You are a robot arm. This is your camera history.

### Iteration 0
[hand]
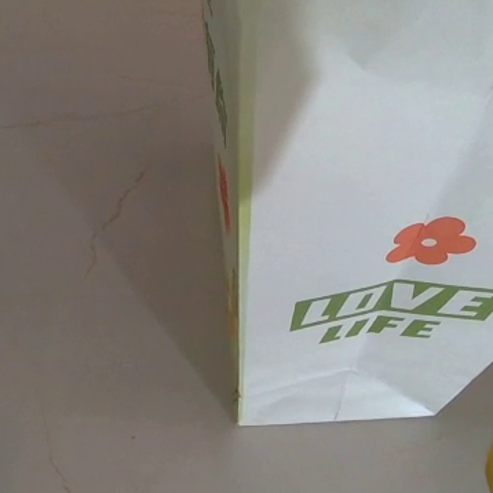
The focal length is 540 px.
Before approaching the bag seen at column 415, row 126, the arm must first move 4 cm to the right and 5 cm up.

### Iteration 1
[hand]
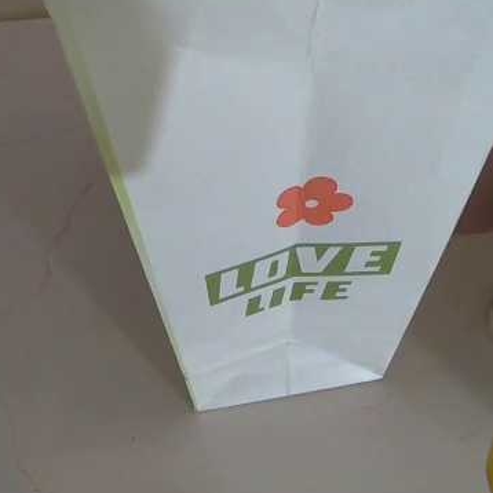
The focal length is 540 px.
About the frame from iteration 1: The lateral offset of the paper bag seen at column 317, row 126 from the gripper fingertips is 3 cm to the right.

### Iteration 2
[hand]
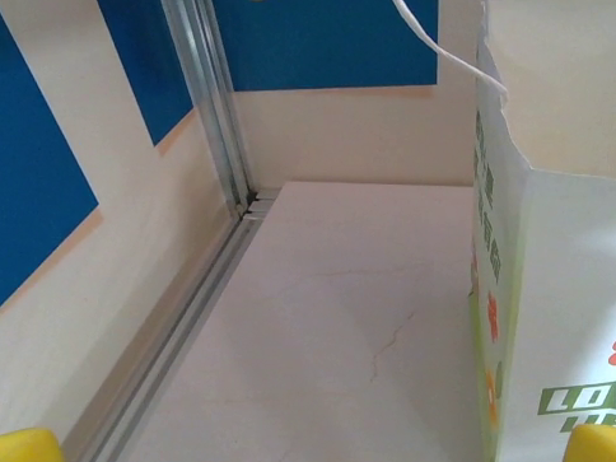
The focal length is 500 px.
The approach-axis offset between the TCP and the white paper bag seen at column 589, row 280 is 11 cm.
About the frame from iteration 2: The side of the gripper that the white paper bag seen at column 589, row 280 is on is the right.

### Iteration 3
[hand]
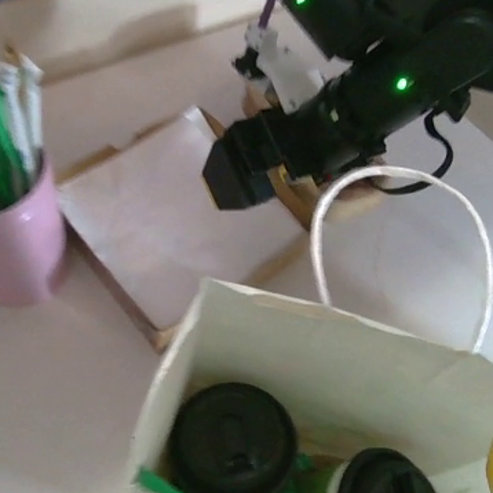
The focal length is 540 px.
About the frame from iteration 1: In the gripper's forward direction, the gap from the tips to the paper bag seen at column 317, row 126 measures 8 cm.
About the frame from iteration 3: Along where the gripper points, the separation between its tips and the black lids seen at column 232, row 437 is 20 cm.
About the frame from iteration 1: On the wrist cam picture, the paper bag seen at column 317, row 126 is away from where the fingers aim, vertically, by 4 cm up.
